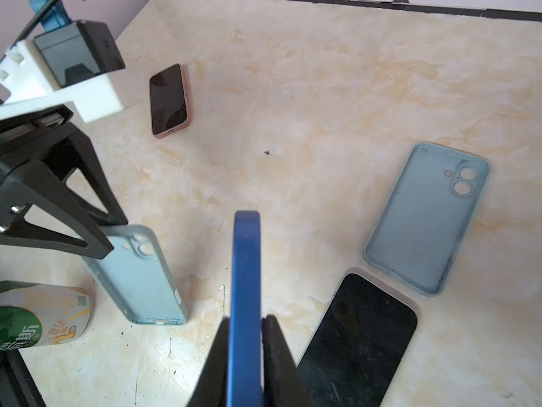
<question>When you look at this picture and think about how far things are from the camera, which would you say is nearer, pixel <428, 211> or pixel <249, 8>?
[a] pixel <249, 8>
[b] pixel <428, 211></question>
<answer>[b] pixel <428, 211></answer>
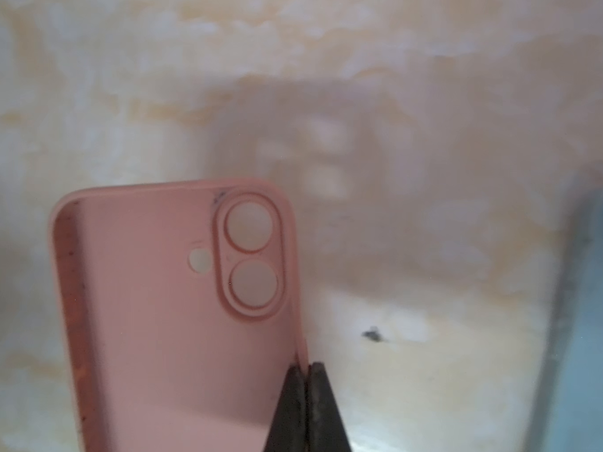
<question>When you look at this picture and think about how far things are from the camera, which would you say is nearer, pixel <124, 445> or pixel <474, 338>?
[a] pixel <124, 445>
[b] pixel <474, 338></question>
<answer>[a] pixel <124, 445></answer>
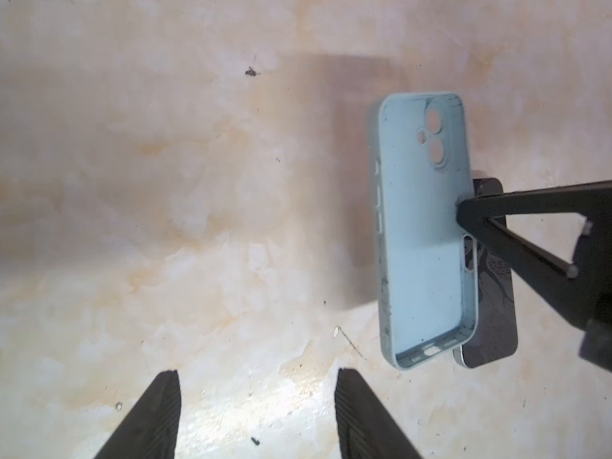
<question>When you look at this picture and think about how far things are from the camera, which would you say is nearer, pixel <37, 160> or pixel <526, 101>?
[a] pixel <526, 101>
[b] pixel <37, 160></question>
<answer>[b] pixel <37, 160></answer>
